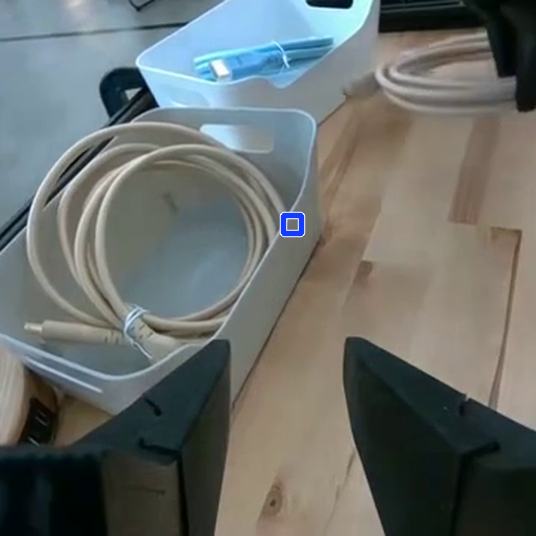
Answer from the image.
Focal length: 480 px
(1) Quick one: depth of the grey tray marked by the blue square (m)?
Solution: About 0.273 m
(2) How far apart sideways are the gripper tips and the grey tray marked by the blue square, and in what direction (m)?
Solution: Right by 0.018 m
